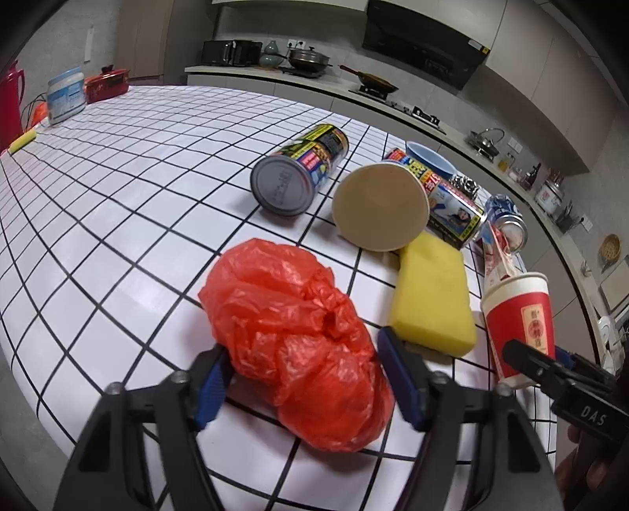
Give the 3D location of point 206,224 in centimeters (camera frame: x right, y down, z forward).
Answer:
(-7.5, -3.3, 16.8)

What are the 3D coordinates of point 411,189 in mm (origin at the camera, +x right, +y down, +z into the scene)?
(73, -55, 150)

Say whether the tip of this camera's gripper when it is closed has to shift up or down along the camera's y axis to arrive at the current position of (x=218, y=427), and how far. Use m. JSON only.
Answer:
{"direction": "down", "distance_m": 0.040}

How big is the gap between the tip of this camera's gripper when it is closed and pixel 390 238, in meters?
0.10

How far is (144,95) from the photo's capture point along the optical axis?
0.41 metres

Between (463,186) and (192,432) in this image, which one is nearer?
(192,432)

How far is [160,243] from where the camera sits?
14.7 centimetres

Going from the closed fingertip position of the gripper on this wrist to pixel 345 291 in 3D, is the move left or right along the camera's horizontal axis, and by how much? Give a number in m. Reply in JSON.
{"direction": "right", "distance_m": 0.026}

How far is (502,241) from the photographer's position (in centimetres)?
23.6

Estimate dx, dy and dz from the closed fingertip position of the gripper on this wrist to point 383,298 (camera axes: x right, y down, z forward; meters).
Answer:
(0.054, -0.013, 0.032)

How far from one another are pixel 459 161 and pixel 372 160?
4.792 feet

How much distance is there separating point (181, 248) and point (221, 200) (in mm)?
61

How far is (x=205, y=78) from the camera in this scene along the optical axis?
4.501ft

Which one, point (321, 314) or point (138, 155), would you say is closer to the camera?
point (321, 314)

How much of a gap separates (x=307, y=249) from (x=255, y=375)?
108 millimetres

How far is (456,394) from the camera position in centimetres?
6.2

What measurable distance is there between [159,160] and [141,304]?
183 mm

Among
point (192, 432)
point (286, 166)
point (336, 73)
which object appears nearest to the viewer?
point (192, 432)

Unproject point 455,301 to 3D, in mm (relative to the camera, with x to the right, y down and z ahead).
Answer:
(103, 23, 143)

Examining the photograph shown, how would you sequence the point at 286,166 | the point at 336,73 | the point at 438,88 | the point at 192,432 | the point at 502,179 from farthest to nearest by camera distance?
the point at 336,73, the point at 438,88, the point at 502,179, the point at 286,166, the point at 192,432

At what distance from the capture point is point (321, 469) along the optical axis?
0.09 m

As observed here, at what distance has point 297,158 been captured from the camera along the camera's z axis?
0.530 ft

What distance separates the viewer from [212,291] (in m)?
0.10

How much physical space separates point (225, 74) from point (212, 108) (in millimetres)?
1634

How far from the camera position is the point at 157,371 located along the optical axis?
0.319 feet

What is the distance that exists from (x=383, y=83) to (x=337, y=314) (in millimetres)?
1855

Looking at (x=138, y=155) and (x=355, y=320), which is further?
(x=138, y=155)
